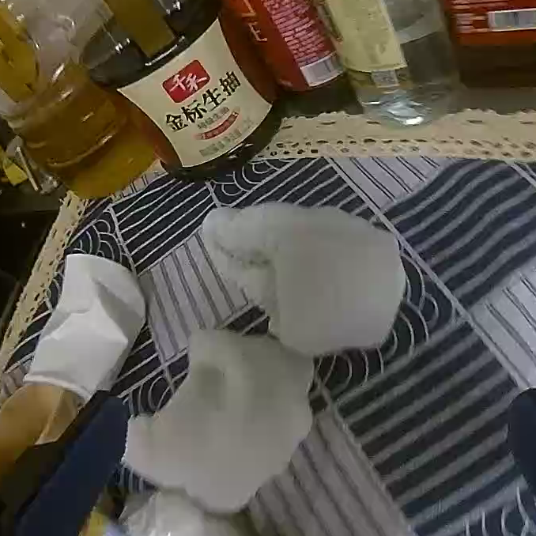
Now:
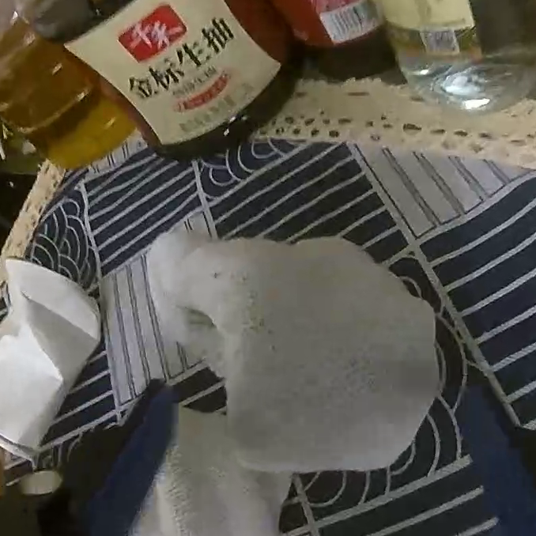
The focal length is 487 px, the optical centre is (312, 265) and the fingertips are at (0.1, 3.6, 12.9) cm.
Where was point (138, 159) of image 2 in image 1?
[159, 184]
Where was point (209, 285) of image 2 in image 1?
[266, 234]
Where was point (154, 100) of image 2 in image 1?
[183, 132]
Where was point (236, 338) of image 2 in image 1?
[283, 269]
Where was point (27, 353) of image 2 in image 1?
[96, 323]
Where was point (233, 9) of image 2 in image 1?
[239, 64]
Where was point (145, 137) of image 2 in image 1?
[167, 166]
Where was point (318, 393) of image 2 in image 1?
[338, 295]
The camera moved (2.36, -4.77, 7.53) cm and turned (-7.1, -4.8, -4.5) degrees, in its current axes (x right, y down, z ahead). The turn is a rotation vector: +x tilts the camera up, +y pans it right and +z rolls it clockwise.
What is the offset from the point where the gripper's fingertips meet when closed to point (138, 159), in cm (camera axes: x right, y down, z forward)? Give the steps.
Same point in image 1: (159, 184)
Lens distortion: noticeable, but triangulation still works here
Corrected for the turn = (159, 184) rotated by (7.1, 4.8, 4.5) degrees = (208, 113)
Parallax in x = 208 − 138 = 70 px
Pixels from centre = 208 − 312 = -104 px
Depth = (focal length × move right − pixels from centre × move ahead) ÷ parallax = (487 × 2.36 − (-104) × 7.53) ÷ 70 = (1149.32 − (-783.12)) ÷ 70 = 1932.44 ÷ 70 = 27.6 cm
Right of the camera ≈ -10.5 cm
Down from the camera ≈ -6.4 cm
From the fingertips = (right, down, depth) − fingertips = (-10.5, -6.4, 27.6) − (0.1, 3.6, 12.9) = (-10.6, -10.0, 14.7) cm
If I closed now, would that point be between the fingertips? no
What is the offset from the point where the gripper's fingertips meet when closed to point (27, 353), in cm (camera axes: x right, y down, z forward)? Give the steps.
Same point in image 1: (96, 323)
Lens distortion: too large to triangulate
Depth by eye ≈ 18.1 cm
Right of the camera ≈ -12.3 cm
Down from the camera ≈ 3.8 cm
From the fingertips = (right, down, depth) − fingertips = (-12.3, 3.8, 18.1) − (0.1, 3.6, 12.9) = (-12.4, 0.2, 5.2) cm
If I closed now, would that point be between the fingertips? no
